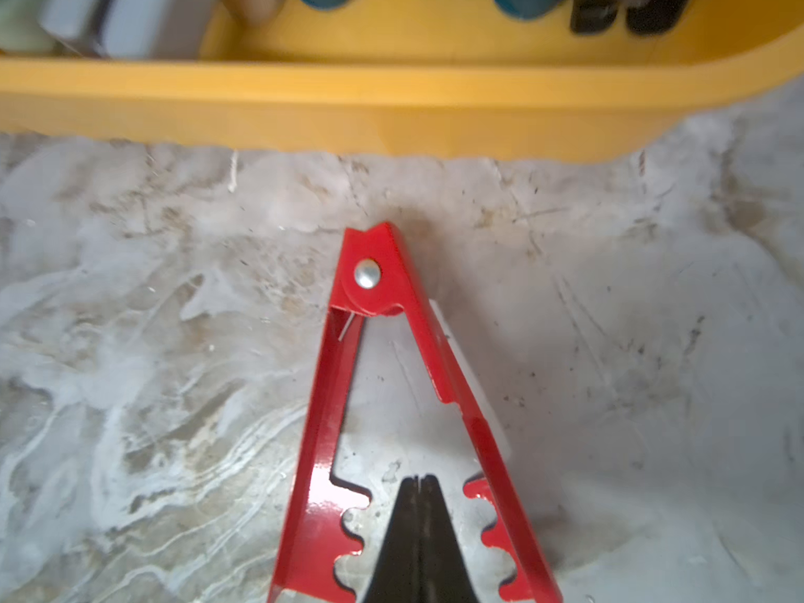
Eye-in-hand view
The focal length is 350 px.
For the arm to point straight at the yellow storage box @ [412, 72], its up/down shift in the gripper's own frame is 9 cm up.
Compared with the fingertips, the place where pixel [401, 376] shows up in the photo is higher.
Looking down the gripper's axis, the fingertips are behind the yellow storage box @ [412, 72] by 3 cm.
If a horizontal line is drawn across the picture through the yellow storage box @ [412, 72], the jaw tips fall below it.
